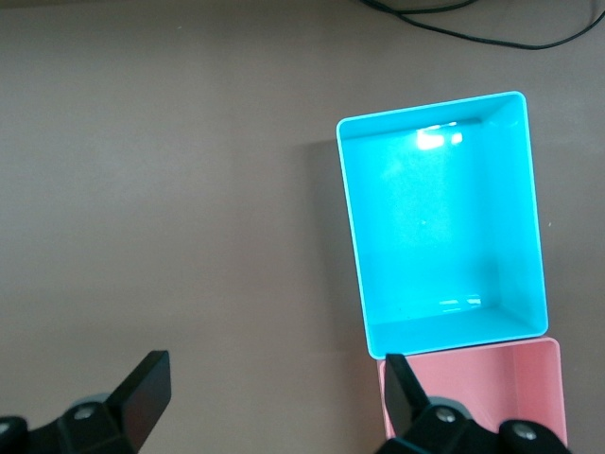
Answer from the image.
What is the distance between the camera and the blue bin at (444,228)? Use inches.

approximately 22.4 in

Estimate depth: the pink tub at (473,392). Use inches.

approximately 22.9 in

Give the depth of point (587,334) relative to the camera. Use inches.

approximately 22.7 in

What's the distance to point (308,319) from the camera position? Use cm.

approximately 58.5 cm

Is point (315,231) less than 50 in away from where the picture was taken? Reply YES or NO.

YES

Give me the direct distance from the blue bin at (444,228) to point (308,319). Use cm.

approximately 25.7 cm

